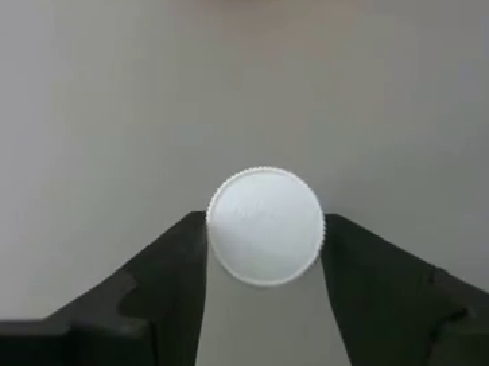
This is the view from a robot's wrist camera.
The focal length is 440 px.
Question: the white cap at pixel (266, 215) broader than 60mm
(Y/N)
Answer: N

